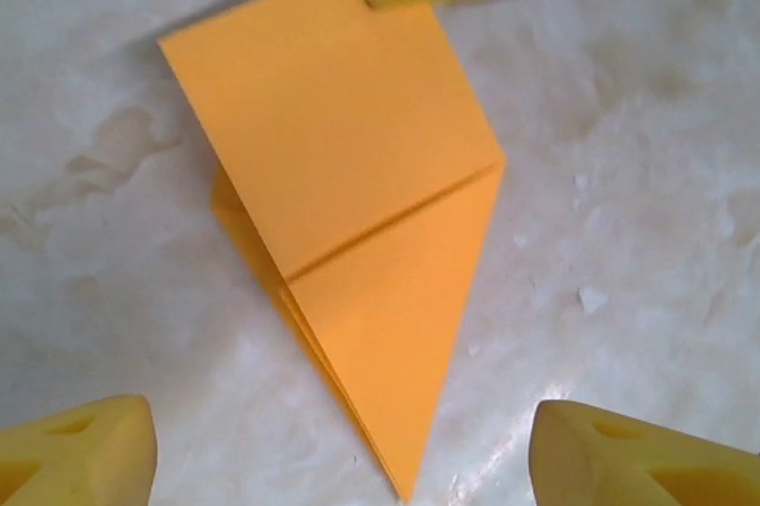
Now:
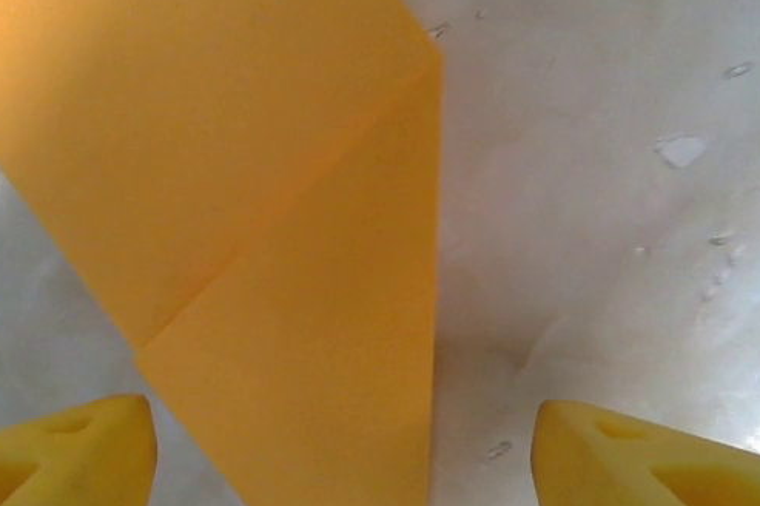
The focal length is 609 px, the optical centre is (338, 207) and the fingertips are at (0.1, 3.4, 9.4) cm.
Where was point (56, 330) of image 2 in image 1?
[162, 281]
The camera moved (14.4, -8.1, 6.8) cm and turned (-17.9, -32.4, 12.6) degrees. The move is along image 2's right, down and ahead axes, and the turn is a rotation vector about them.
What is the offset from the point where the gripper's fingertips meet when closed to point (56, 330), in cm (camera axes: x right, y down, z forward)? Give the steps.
In image 1: (162, 281)
Lens distortion: small
With the camera's turn undone = (162, 281) rotated by (17.9, 32.4, -12.6) degrees = (515, 83)
Disparity in x = 515 - 56 = 459 px
Pixels from centre = 515 - 338 = 177 px
Depth = (focal length · move right - pixels from centre · move ahead) / disparity = (609 · 14.4 - 177 · 6.8) / 459 = (8769.6 - 1203.6) / 459 = 7566 / 459 = 16.5 cm
Right of the camera = (x - centre x) · depth / focal length = (56 - 338) · 16.5 / 609 = -7.6 cm
Down from the camera = (y - centre y) · depth / focal length = (330 - 207) · 16.5 / 609 = 3.3 cm
From the fingertips = (right, down, depth) - fingertips = (-7.6, 3.3, 16.5) - (0.1, 3.4, 9.4) = (-7.7, -0.1, 7.1) cm
Between the fingers? no
